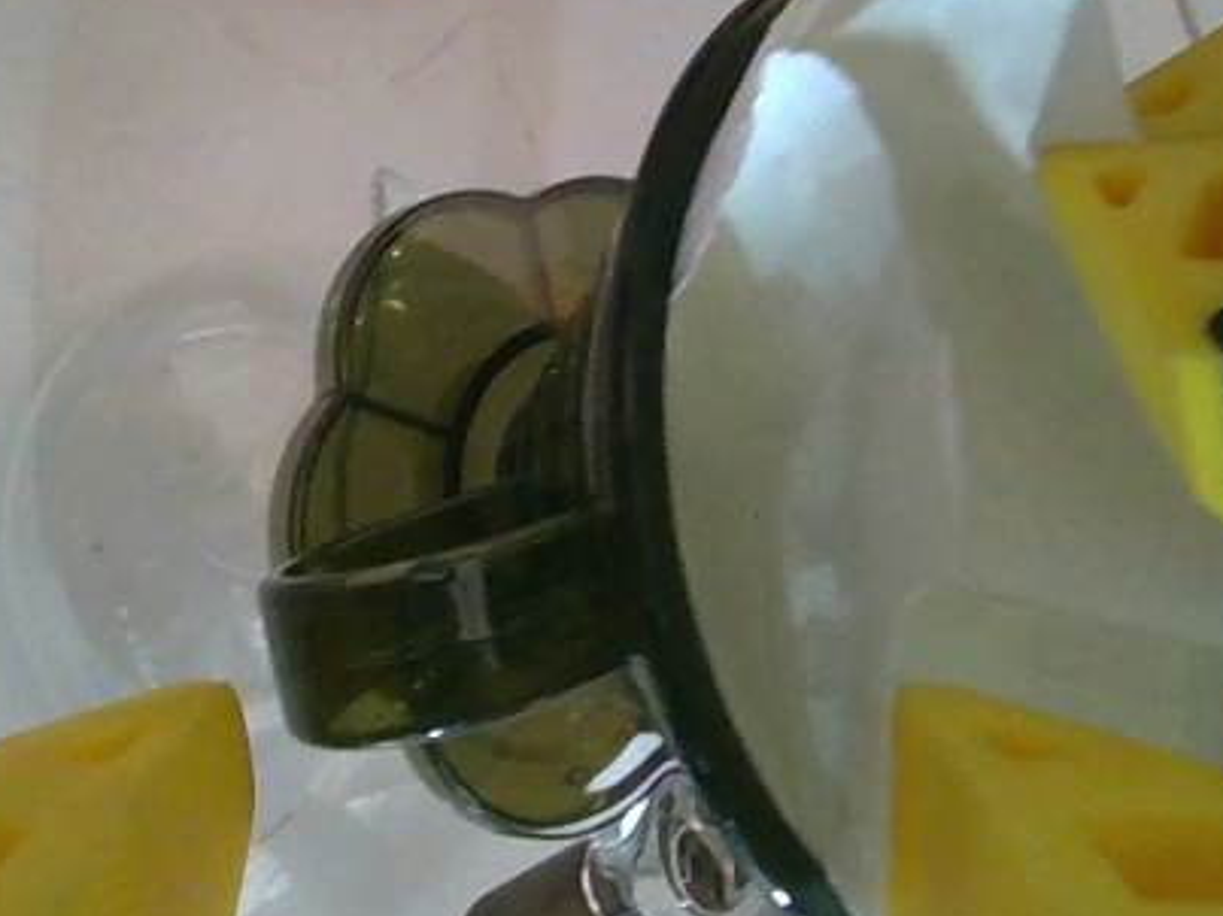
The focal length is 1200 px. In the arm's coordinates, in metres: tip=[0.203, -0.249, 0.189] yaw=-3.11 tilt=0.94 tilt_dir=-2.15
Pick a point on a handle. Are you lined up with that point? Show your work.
Handle: at (435, 620)
Where the gripper would land if lowered vertically: (552, 741)
Offset right in the image ≈ -0.010 m
Offset up in the image ≈ 0.009 m
Image right, in the arm's axes = (cos(yaw), sin(yaw)) = (cos(-3.11), sin(-3.11)) = (-1.000, -0.032)
Image up, in the arm's axes = (-sin(yaw), cos(yaw)) = (0.032, -1.000)
Move = offset right * image right + offset up * image up = -0.010 * (-1.000, -0.032) + 0.009 * (0.032, -1.000) = (0.010, -0.009) m
Goal = tip + move = (0.203, -0.249) + (0.010, -0.009) = (0.213, -0.258) m
Length of the move = sqrt(0.010^2 + (-0.009)^2) = 0.013 m
Lined up (within 0.02 m)? 0.013 < 0.02, so yes
